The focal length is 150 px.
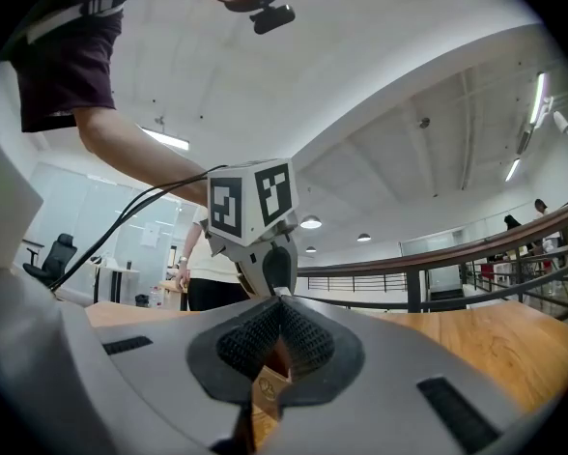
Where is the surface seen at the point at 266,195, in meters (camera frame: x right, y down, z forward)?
(-0.017, -0.031, 0.138)

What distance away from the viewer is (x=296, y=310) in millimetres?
90

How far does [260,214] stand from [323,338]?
107 mm

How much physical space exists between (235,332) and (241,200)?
0.10 metres

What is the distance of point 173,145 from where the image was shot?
2335 millimetres

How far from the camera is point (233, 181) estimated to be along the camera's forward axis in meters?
0.12

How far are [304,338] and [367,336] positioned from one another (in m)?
0.04

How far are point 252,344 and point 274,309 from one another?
29 millimetres

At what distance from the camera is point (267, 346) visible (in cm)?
8.5

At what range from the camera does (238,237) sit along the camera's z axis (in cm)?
13.2

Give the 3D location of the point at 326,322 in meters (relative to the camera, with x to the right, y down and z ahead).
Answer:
(0.024, 0.053, 0.073)

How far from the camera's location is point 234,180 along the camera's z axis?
0.12 metres

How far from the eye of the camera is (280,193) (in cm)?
15.4

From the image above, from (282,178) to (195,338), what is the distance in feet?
0.50

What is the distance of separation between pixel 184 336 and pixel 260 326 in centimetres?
4.5

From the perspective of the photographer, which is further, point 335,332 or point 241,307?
point 241,307

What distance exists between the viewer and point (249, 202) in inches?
4.85

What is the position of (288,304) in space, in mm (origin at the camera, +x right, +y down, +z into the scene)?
(3, 55, 97)

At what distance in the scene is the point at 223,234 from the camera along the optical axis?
0.14 metres

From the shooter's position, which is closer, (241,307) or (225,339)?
(225,339)
